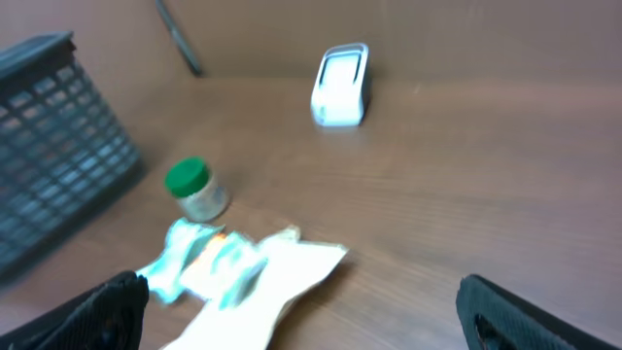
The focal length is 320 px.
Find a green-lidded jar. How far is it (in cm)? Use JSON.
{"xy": [190, 183], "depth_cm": 44.3}
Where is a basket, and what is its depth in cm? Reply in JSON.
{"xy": [70, 157], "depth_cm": 52.9}
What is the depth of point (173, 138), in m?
0.745
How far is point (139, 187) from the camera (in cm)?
63.3
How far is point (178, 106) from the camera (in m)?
0.878
